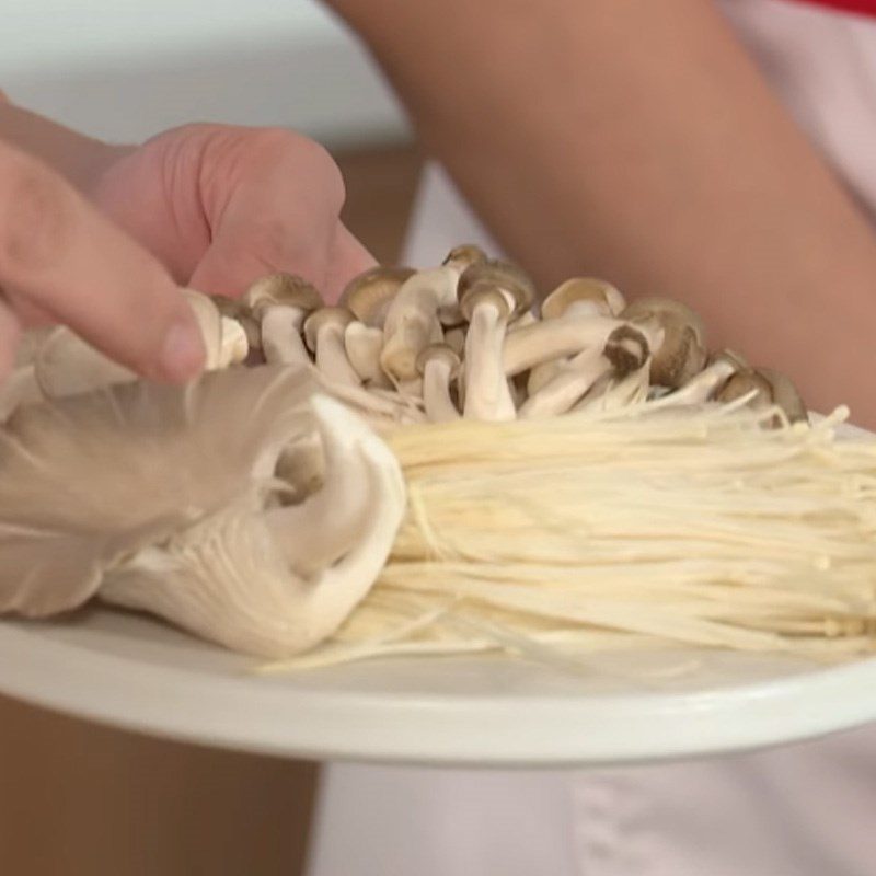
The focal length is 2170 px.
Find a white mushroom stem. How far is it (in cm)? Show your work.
Position in the image: (564, 339)
Edges: (504, 350), (659, 329)
Apparent size = sqrt((659 - 504)^2 + (350 - 329)^2) = 156 px
Actual size: about 3.4 cm
Distance from the camera = focal length * actual size / apparent size = 2170 * 3.4 / 156 = 47.3 cm
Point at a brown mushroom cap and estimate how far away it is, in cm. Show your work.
Position in the image: (675, 342)
Edges: (654, 298), (689, 379)
Apparent size = sqrt((689 - 654)^2 + (379 - 298)^2) = 88 px
Actual size: about 1.9 cm
Distance from the camera = focal length * actual size / apparent size = 2170 * 1.9 / 88 = 46.9 cm
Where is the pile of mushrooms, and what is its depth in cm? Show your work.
Position in the image: (492, 346)
Edges: (220, 307), (794, 390)
Apparent size = sqrt((794 - 220)^2 + (390 - 307)^2) = 580 px
Actual size: about 12.5 cm
Distance from the camera = focal length * actual size / apparent size = 2170 * 12.5 / 580 = 46.8 cm
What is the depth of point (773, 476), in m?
0.442
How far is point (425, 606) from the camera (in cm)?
40.4
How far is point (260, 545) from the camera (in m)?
0.396
